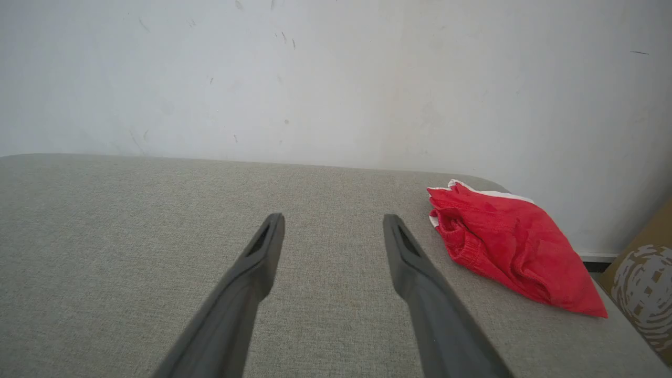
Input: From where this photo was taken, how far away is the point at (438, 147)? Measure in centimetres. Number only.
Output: 56.8
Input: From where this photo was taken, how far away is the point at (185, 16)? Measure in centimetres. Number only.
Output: 48.8
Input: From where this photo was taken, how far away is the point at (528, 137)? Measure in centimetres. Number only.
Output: 54.0
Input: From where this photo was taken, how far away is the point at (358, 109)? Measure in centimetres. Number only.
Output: 54.5
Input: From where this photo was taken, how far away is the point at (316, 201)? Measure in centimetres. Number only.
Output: 36.9
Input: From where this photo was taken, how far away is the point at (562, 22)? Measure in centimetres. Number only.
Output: 43.3
